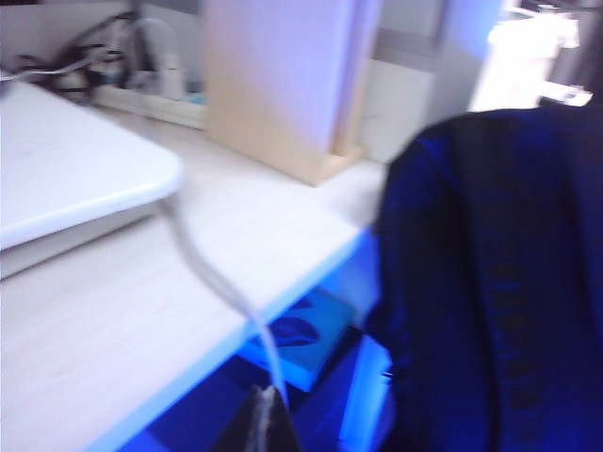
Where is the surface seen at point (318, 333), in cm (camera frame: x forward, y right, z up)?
(67.7, 1.5, -16.9)

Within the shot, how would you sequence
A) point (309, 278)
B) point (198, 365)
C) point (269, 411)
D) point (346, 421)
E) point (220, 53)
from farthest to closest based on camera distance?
point (346, 421) → point (220, 53) → point (309, 278) → point (198, 365) → point (269, 411)

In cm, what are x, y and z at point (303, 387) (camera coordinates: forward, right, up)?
(63.8, -0.8, -23.9)

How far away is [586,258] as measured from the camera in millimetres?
457

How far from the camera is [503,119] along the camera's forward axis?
43.4 cm

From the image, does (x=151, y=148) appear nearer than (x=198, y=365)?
No

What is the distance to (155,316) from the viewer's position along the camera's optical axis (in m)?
0.32

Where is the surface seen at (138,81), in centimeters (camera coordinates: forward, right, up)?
(64.3, -25.5, 21.8)

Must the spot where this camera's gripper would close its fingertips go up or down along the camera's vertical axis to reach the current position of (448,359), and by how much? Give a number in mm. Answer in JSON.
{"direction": "down", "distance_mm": 88}

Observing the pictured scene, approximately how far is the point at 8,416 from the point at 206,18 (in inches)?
18.34

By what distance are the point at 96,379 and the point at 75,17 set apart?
669 mm

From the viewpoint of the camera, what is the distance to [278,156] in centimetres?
53.6

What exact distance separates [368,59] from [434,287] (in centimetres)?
30.6

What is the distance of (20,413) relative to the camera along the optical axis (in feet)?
0.82

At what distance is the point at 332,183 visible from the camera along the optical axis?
532 mm

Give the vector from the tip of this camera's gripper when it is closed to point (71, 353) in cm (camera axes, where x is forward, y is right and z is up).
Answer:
(19.4, -15.1, -4.7)

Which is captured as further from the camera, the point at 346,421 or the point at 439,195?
the point at 346,421

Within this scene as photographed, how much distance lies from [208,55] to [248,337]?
0.39 meters

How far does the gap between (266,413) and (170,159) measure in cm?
36.9

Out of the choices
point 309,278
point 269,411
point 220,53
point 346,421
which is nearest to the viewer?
point 269,411

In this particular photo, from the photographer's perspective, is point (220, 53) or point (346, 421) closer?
point (220, 53)

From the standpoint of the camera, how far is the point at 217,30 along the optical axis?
1.729 ft

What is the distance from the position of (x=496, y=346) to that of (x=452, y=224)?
0.12 m

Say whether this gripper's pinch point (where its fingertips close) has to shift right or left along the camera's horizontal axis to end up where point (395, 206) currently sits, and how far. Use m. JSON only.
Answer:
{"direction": "right", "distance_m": 0.095}

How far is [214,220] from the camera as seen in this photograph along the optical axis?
43.6 cm

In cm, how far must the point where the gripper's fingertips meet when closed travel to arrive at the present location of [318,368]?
57.7

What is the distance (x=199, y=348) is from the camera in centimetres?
30.3
